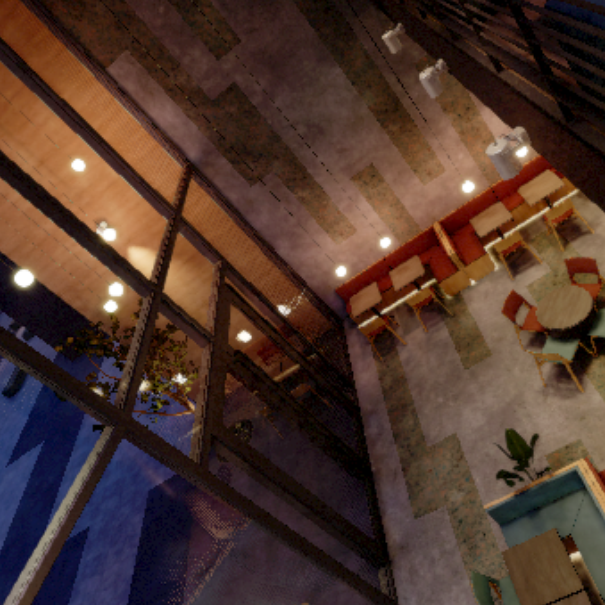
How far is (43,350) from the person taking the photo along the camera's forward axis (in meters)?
26.6

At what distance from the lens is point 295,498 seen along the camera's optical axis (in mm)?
6920

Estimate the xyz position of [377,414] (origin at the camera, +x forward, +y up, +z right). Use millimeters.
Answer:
(9858, -1912, 1298)

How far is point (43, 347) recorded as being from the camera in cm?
2694

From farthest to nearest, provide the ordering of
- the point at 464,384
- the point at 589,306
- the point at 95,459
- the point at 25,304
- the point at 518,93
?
the point at 25,304
the point at 464,384
the point at 589,306
the point at 95,459
the point at 518,93

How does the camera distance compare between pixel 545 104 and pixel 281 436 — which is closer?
pixel 545 104

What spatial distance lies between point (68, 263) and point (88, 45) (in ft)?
13.5

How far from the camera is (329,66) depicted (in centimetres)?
921

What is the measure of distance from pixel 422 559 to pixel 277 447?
157 inches

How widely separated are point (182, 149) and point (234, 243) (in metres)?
2.06

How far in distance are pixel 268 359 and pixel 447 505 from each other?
5809mm

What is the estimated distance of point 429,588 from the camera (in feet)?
24.1

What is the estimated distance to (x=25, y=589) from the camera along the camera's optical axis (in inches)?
169

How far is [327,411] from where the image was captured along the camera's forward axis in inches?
423

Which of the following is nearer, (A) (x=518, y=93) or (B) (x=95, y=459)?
(A) (x=518, y=93)

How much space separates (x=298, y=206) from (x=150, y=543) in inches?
303

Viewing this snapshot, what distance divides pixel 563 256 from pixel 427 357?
2841mm

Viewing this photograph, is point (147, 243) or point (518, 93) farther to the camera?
point (147, 243)

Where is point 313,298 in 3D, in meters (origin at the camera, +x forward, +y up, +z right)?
(11.83, 0.09, 0.23)

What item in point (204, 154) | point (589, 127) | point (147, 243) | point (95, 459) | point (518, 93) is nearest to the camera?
point (589, 127)

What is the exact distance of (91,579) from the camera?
503 inches

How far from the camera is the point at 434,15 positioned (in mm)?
4465

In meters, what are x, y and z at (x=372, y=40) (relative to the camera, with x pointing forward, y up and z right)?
(8.20, 3.85, 1.03)
